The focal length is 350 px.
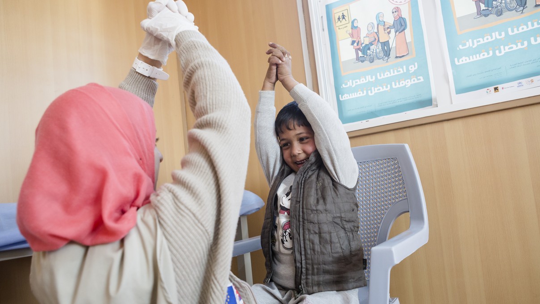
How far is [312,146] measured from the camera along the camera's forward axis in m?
1.11

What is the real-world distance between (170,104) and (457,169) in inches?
59.2

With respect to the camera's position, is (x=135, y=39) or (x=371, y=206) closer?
(x=371, y=206)

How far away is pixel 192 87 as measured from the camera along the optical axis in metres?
0.58

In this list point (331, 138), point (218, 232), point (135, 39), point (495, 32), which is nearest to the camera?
point (218, 232)

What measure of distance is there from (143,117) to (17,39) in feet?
3.95

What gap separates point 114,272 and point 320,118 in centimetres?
73

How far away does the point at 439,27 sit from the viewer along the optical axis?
1.34 meters

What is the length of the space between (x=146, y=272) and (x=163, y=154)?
1.54 m

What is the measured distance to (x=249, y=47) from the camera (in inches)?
72.9

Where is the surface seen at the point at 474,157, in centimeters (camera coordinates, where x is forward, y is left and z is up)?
(125, -73, -2)

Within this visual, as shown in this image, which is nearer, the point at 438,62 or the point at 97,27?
the point at 438,62

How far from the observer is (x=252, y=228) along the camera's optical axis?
5.80ft

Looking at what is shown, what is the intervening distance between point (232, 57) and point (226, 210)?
1571 millimetres

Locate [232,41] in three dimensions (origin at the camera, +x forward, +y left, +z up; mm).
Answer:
(1930, 203, 603)

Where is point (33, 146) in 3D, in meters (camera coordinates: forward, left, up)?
(1.37, 0.92, 0.02)

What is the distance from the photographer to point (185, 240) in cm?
46

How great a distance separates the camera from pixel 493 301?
47.3 inches

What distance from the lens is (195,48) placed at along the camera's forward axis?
1.95ft

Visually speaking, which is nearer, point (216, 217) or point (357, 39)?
point (216, 217)

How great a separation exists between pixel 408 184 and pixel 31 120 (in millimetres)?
1399

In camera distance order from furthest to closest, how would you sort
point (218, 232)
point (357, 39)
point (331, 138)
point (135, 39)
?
point (135, 39) > point (357, 39) > point (331, 138) > point (218, 232)

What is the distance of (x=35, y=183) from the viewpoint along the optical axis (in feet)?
1.39
